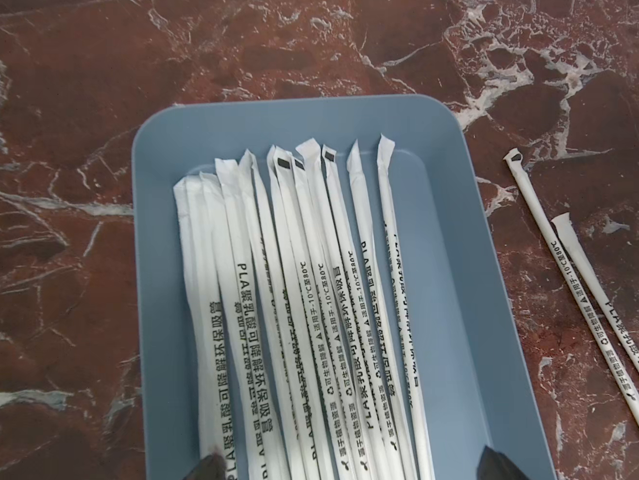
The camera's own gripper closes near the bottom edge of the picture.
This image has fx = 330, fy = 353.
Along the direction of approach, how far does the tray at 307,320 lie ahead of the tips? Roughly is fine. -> About 10 cm.
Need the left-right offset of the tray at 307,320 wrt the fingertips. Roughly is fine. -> Probably 3 cm left.
